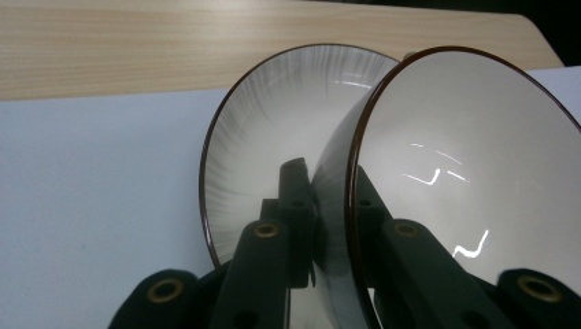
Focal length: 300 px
the plate at pixel (x=274, y=129) distance from viewpoint	6.6 inches
depth offset the spot at pixel (x=191, y=119) relative to the bowl at pixel (x=465, y=170)	1.8 inches
the spot at pixel (x=210, y=85) z distance from camera	8.1 inches
the spot at pixel (x=67, y=43) depth from viewpoint	7.3 inches
